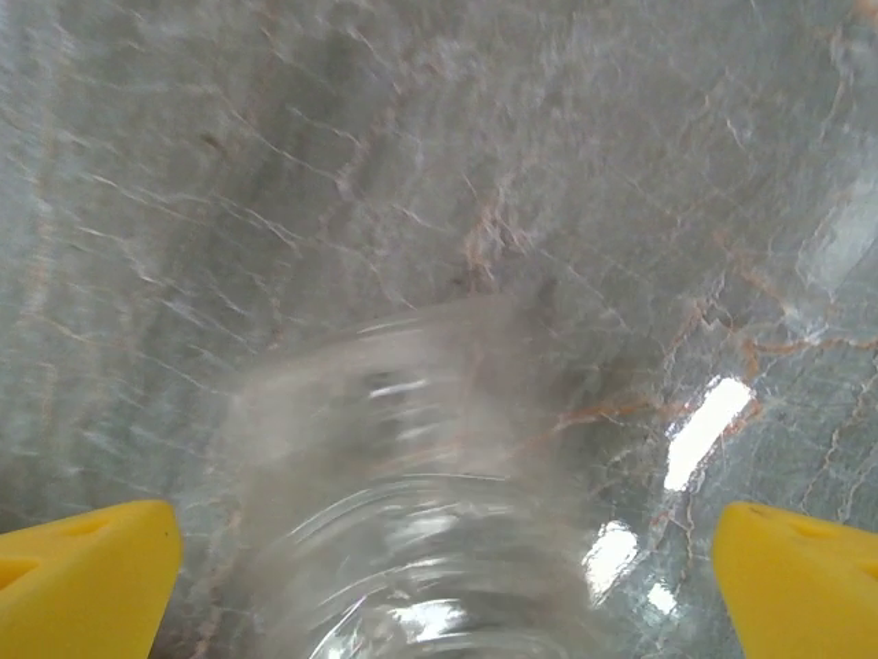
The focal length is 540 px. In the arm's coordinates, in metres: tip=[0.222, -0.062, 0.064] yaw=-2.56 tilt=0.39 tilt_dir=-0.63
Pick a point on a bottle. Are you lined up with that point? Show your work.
Bottle: pixel (406, 534)
Spot straight below the gripper: (473, 439)
Offset right in the image ≈ -0.018 m
Offset up in the image ≈ -0.028 m
Image right, in the arm's axes = (cos(yaw), sin(yaw)) = (cos(-2.56), sin(-2.56)) = (-0.836, -0.549)
Image up, in the arm's axes = (-sin(yaw), cos(yaw)) = (0.549, -0.836)
Move = offset right × image right + offset up × image up = -0.018 × (-0.836, -0.549) + (-0.028) × (0.549, -0.836) = (0.000, 0.033) m
New position = tip + move = (0.222, -0.062) + (0.000, 0.033) = (0.222, -0.029) m
Length of the move = √(0.000² + 0.033²) = 0.033 m
Lined up (within 0.02 m)? 0.033 ≥ 0.02, so no
